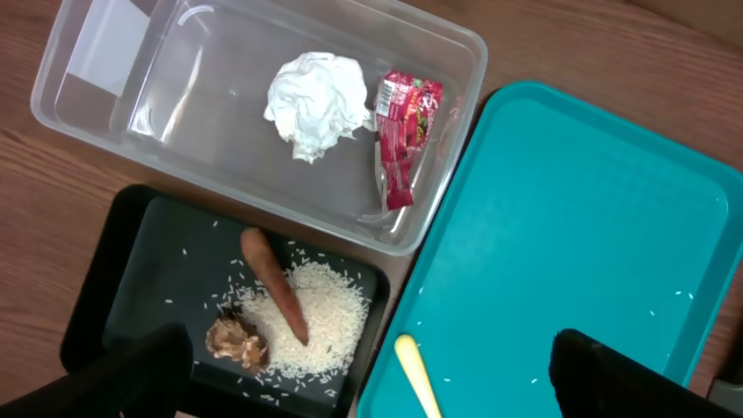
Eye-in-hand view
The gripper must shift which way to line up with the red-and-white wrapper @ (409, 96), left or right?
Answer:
right
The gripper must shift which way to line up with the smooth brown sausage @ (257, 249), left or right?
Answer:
left
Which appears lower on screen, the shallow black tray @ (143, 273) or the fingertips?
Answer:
The fingertips are lower in the photo.
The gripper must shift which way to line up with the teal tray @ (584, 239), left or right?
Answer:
right
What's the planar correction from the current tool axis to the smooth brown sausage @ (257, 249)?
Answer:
Go 11 cm left and 12 cm down.
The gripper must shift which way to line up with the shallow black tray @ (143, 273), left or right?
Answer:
left
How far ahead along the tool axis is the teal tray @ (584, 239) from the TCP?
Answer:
Something like 27 cm.
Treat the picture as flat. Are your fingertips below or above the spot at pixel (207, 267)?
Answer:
The fingertips appear below the spot at pixel (207, 267) in the picture.
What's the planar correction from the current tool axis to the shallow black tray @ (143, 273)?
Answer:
Go 23 cm left and 15 cm down.
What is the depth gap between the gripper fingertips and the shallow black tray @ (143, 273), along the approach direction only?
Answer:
Roughly 24 cm ahead of the tips.
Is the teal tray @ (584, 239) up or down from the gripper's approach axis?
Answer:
You'd move down.
